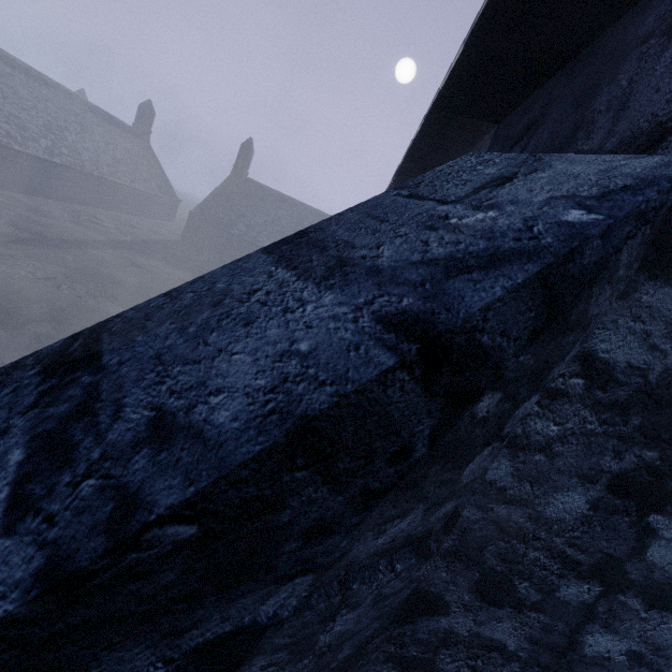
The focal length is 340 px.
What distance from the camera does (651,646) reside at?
1223mm

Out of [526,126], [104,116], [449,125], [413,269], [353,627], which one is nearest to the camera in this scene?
[413,269]

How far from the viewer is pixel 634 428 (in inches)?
40.7

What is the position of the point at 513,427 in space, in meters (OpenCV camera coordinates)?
(0.54, 0.28, 1.04)

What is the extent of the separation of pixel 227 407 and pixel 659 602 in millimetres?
1642

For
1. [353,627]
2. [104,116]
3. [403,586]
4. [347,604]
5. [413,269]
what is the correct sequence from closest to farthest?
[413,269]
[347,604]
[353,627]
[403,586]
[104,116]

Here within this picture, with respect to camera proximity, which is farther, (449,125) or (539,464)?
(449,125)

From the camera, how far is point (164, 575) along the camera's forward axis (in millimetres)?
472

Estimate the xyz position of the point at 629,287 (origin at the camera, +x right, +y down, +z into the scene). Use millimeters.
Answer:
(805, -135, 938)

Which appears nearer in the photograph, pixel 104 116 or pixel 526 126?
pixel 526 126

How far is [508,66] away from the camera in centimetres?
195

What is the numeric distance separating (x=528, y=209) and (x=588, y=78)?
4.32ft

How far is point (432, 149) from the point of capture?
11.6ft

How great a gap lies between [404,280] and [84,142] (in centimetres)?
4309

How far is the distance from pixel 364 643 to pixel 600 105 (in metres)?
2.13

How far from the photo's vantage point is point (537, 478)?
108cm

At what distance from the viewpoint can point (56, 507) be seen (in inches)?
17.8

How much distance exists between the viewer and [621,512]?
3.61ft

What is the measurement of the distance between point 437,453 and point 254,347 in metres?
0.49

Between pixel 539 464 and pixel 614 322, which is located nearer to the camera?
pixel 614 322

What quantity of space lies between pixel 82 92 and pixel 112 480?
86.2 meters

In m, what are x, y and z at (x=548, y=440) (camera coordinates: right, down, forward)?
(0.65, 0.32, 1.05)

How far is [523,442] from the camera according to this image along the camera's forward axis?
1.05 meters
